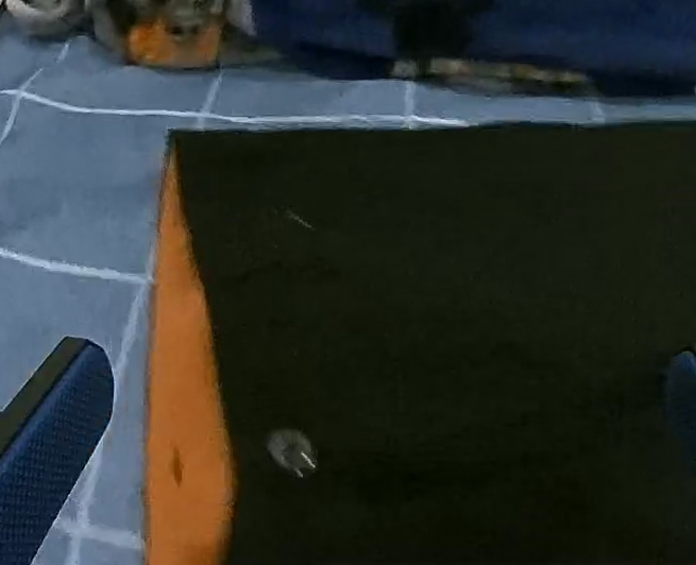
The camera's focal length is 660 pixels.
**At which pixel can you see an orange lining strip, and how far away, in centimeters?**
(183, 391), 26.5 centimeters

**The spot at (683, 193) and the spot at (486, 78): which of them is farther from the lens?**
spot at (486, 78)

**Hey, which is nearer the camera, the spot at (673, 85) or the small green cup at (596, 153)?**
no small green cup in this image

